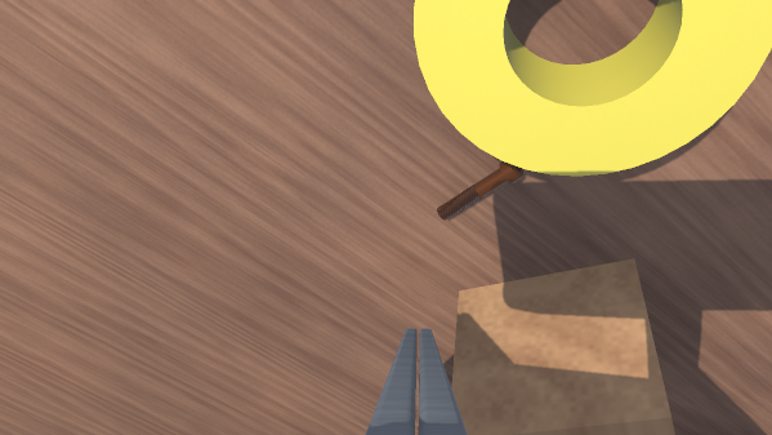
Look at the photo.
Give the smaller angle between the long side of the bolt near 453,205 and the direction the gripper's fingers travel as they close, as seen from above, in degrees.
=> 43
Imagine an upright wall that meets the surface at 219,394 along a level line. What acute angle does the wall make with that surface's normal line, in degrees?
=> 0
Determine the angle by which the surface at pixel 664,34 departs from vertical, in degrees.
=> 0
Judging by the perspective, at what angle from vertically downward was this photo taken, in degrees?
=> 40
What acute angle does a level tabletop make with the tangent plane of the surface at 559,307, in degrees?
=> 90
